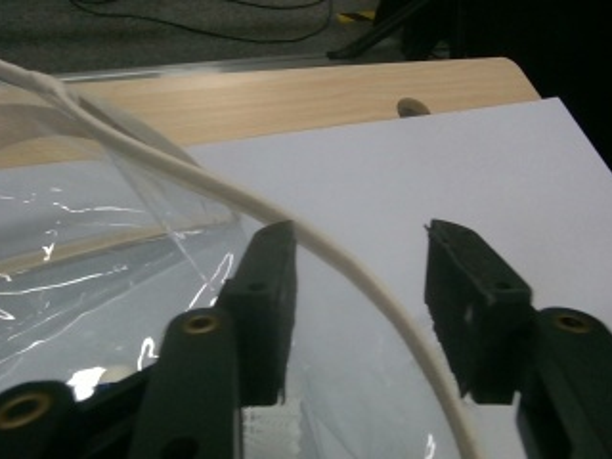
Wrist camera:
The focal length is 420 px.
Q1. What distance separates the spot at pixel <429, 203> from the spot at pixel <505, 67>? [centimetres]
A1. 34.1 centimeters

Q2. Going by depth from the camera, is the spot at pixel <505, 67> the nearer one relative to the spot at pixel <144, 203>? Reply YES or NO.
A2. NO

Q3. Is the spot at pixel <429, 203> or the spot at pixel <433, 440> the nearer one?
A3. the spot at pixel <433, 440>

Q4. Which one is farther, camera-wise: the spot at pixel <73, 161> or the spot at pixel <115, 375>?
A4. the spot at pixel <73, 161>

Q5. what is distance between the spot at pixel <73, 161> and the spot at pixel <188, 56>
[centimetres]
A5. 109.7 centimeters

